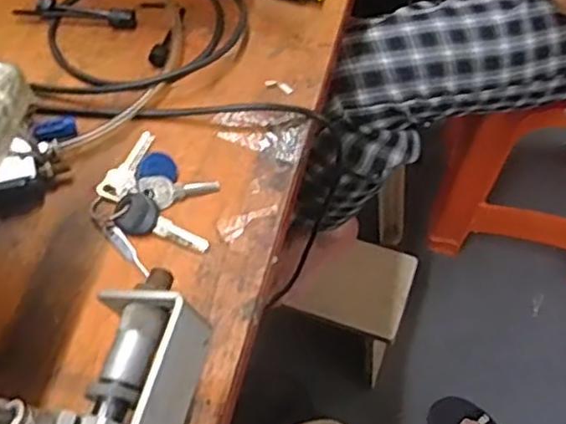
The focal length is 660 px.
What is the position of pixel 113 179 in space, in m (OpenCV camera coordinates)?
(-0.118, -0.024, 0.474)

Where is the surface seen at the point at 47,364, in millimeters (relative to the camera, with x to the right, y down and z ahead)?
(-141, 91, 415)

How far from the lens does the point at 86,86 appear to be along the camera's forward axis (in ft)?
1.750

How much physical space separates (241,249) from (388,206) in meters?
0.784

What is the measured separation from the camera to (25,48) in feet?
1.812

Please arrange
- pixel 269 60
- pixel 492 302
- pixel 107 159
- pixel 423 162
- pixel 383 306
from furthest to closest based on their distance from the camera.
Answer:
pixel 423 162 → pixel 492 302 → pixel 383 306 → pixel 269 60 → pixel 107 159

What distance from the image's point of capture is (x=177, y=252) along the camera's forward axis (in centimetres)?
44.9

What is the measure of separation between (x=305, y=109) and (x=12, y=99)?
0.223m

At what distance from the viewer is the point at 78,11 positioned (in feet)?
1.894

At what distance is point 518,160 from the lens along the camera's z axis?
57.91 inches

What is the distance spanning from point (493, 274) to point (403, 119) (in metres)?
0.623

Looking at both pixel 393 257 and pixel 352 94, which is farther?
pixel 393 257

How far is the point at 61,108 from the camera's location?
51.5cm

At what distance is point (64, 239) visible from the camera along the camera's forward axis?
457mm

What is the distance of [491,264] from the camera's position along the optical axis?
47.65 inches

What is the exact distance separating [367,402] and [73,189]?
76.1 centimetres

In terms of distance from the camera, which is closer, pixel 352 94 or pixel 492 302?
pixel 352 94

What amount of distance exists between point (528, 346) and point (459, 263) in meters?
0.192

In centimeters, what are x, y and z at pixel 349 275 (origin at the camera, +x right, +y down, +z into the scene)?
(10.3, 9.6, 100.2)

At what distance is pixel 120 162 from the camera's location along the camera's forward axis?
488 millimetres

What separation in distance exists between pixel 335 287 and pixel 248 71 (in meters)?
0.522

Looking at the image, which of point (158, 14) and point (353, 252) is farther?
point (353, 252)

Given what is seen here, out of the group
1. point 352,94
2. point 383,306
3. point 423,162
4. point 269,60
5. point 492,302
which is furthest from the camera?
point 423,162
